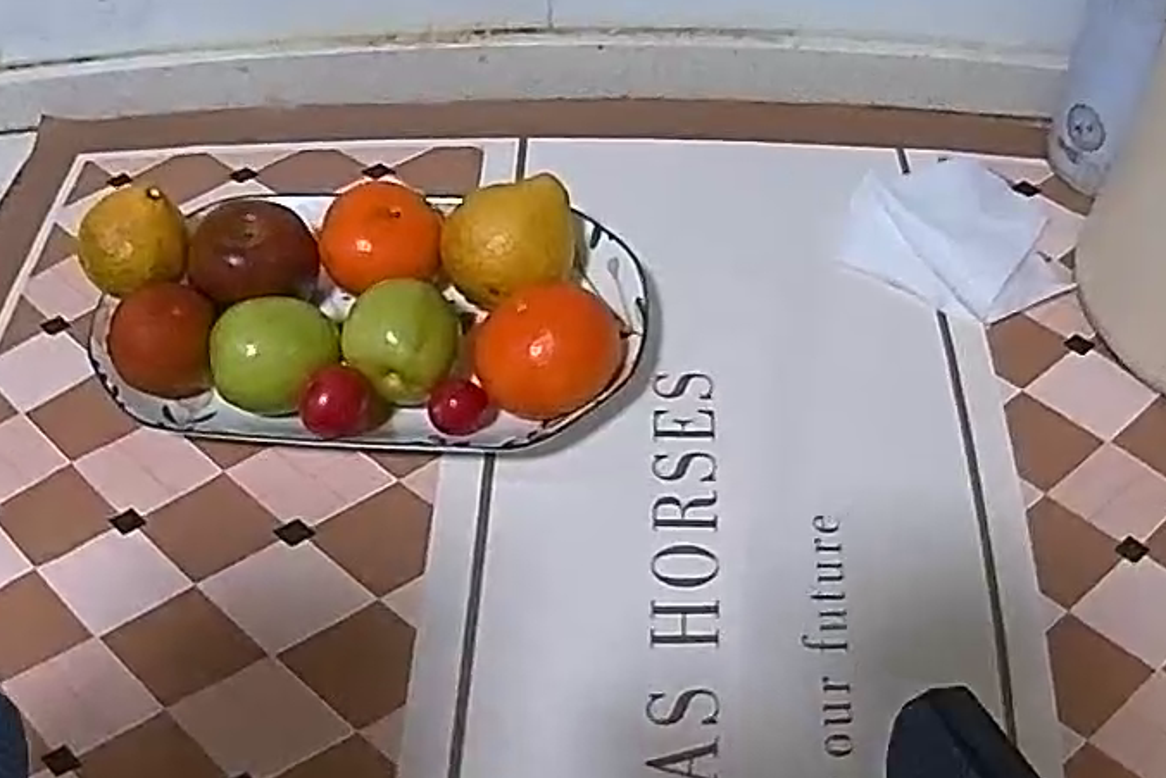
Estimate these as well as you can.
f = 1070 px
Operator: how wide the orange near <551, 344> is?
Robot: About 2.5 inches across.
